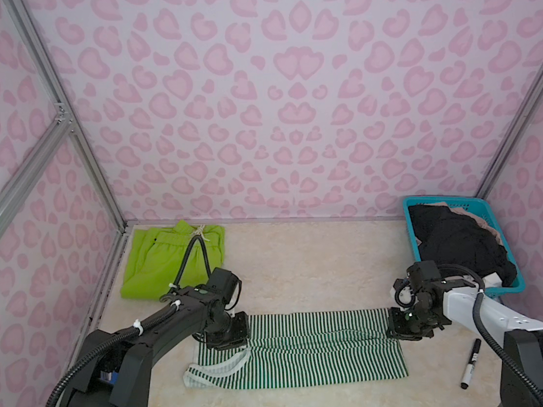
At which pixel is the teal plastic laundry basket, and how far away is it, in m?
(480, 209), 1.132 m
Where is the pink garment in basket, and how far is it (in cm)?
(459, 209), 114.6 cm
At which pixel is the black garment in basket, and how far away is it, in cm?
(490, 259), 99.3 cm
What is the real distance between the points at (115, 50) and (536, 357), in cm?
101.4
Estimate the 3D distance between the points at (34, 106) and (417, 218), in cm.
105.1
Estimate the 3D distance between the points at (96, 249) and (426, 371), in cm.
101.0
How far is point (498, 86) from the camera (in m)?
0.929
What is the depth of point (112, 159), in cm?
108.0
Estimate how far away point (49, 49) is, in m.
0.849
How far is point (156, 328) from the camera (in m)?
0.542
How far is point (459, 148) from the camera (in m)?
1.063
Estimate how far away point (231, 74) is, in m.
0.910
